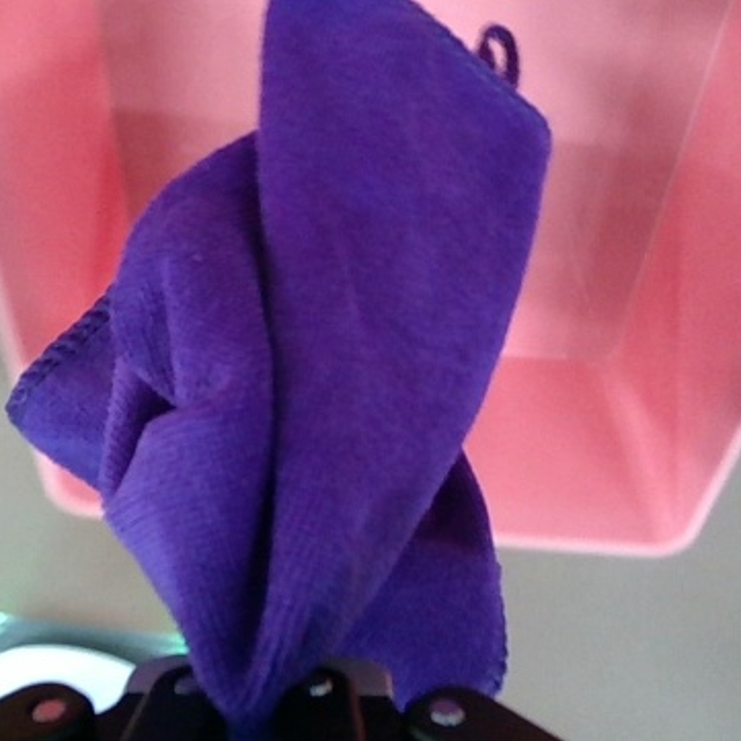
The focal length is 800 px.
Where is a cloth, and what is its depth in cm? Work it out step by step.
Position in the image: (267, 395)
Edges: (189, 649), (522, 99)
Apparent size = sqrt((522 - 189)^2 + (649 - 99)^2) = 643 px
Physical size: about 11.7 cm
Depth = focal length * physical size / apparent size = 800 * 11.7 / 643 = 14.6 cm
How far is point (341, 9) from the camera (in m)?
0.152
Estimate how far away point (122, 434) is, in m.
0.142
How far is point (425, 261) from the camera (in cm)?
14.9
